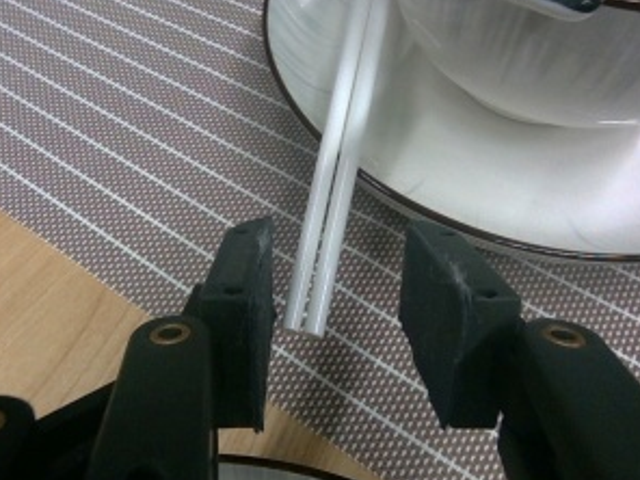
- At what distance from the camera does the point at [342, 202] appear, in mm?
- Maybe 114mm.
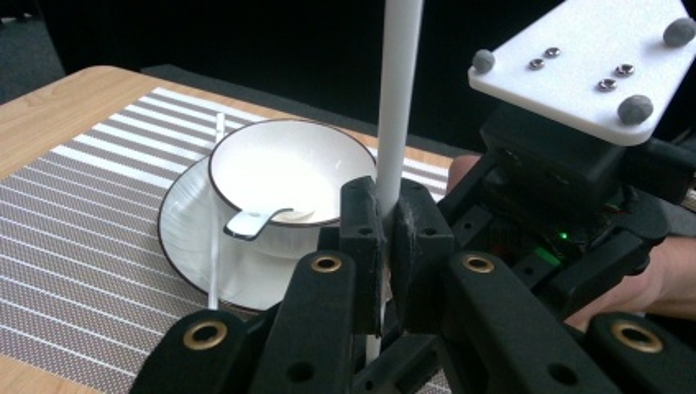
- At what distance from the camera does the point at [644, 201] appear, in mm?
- Maybe 130mm.
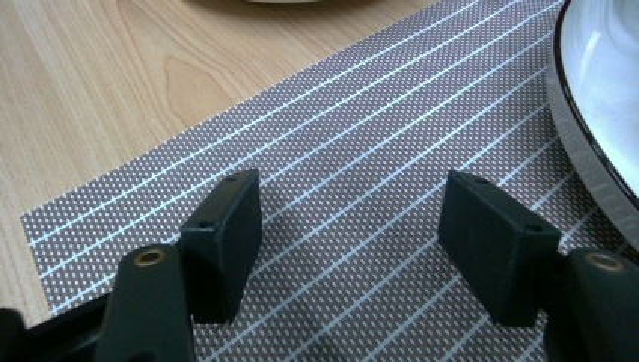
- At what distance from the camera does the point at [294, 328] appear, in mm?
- Maybe 93mm.
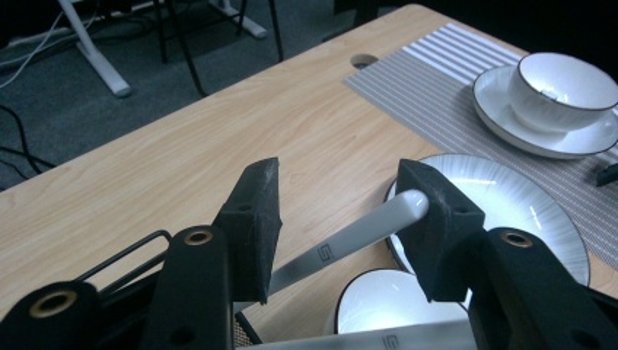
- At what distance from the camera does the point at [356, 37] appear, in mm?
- Maybe 567mm.
